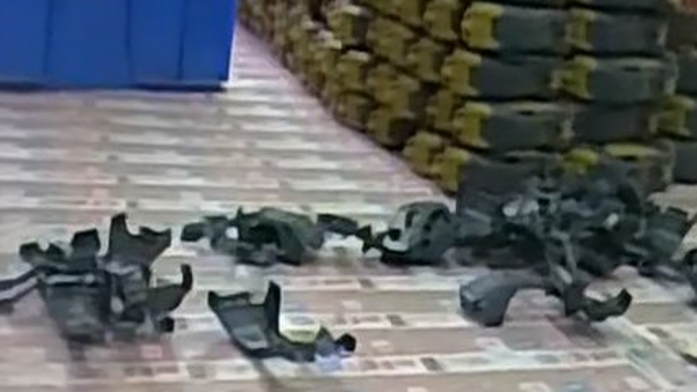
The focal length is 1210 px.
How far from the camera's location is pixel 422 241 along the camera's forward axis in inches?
50.57

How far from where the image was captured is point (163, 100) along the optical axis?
6.364 ft

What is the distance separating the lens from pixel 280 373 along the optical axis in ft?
3.139

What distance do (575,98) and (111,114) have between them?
2.248 ft

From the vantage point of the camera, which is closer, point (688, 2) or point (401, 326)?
point (401, 326)

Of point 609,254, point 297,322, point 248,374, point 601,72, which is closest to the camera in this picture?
point 248,374

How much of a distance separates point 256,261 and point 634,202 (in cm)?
46.0

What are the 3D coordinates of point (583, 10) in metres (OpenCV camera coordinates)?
(0.325, -0.257, 1.662)

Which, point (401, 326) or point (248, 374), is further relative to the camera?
point (401, 326)

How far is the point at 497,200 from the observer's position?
139.3 centimetres

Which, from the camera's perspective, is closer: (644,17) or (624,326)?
(624,326)

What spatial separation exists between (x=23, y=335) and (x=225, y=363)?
0.539 ft

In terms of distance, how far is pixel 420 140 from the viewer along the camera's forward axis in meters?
1.653

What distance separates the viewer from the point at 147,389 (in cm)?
91.2

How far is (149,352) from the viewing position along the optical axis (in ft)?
3.157

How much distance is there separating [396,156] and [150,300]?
0.751 meters

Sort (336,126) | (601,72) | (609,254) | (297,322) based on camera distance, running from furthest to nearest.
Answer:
1. (336,126)
2. (601,72)
3. (609,254)
4. (297,322)

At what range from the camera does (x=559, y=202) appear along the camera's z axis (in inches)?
52.29

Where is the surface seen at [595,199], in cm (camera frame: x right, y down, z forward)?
(28.0, 0.3, 135.8)

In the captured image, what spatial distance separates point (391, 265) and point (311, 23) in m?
0.949

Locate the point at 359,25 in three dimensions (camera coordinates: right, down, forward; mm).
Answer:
(17, -263, 1879)

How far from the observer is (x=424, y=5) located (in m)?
1.694

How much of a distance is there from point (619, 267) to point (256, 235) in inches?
15.38
